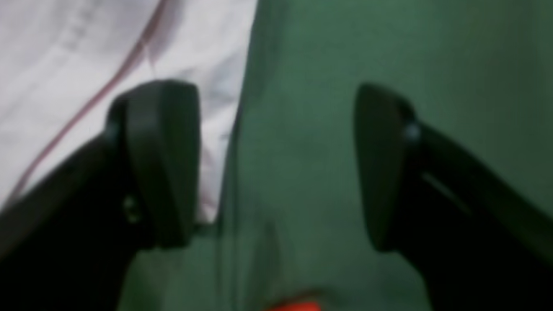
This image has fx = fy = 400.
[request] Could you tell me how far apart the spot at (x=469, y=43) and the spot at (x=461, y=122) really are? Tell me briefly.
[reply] Just about 1.6 inches.
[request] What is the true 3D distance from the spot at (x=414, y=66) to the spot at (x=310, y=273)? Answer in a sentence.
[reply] It's about 4.4 inches.
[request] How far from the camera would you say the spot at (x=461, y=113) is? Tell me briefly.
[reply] 7.7 inches or so.
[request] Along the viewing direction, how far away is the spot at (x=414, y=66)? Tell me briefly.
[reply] Approximately 7.6 inches.
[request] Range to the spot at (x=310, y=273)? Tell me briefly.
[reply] 7.4 inches, roughly.
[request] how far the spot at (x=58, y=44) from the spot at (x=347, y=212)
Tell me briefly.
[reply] About 6.0 inches, straight-line.
